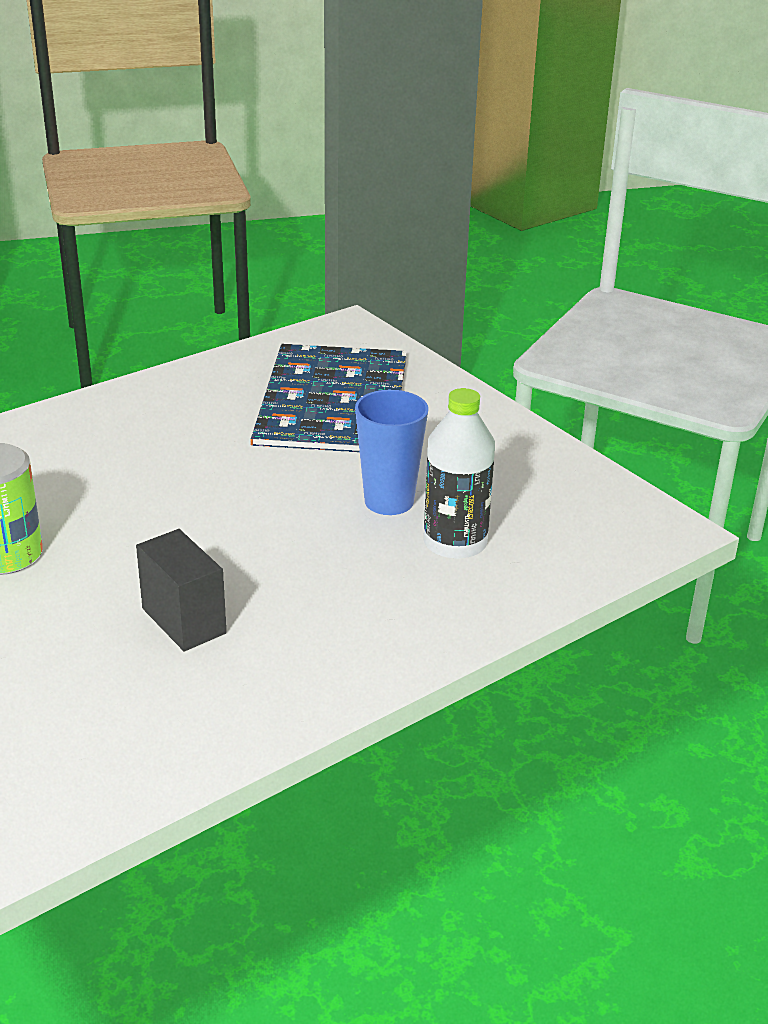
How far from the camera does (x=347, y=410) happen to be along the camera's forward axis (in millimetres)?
1565

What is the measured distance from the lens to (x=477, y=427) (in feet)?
4.208

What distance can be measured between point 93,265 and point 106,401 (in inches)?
92.17

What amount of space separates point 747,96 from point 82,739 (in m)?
3.823

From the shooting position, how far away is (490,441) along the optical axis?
129.5 centimetres

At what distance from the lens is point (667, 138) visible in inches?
96.33

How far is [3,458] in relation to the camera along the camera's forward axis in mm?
1275

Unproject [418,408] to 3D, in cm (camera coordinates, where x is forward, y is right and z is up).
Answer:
(138.4, 3.5, 10.6)

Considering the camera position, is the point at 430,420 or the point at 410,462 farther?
the point at 430,420

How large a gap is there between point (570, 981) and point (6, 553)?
104.3 centimetres

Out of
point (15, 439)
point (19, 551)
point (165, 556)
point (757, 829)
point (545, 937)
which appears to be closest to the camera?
point (165, 556)

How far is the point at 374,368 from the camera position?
165.2 cm

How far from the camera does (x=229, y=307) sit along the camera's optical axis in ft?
11.818

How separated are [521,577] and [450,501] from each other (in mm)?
103

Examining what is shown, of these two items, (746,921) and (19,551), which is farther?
(746,921)

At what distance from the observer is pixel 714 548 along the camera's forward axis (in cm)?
137.0

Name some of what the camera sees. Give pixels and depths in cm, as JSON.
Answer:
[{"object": "bottle", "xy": [459, 479], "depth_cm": 129.2}, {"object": "book", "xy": [322, 395], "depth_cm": 159.3}]

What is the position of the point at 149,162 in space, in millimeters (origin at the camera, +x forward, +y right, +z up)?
(3193, -556, 829)
